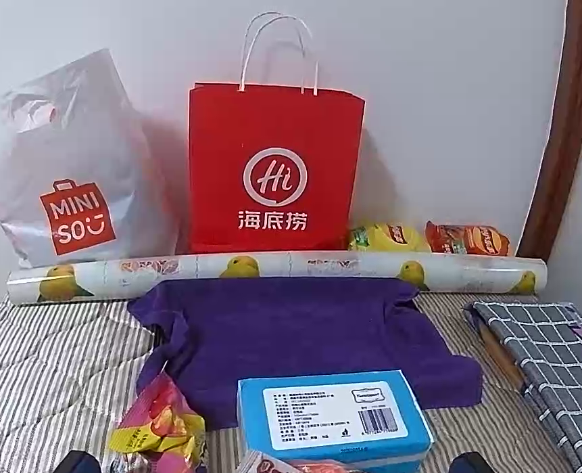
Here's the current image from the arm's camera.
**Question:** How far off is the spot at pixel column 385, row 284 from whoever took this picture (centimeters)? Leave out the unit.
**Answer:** 57

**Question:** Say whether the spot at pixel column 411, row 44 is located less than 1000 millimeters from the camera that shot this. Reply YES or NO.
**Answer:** YES

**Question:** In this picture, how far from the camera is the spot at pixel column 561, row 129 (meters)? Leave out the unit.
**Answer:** 0.71

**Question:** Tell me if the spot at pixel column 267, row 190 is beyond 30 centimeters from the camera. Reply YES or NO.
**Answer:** YES

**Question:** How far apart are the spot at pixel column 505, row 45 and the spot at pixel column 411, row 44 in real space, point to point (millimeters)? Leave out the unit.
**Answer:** 203

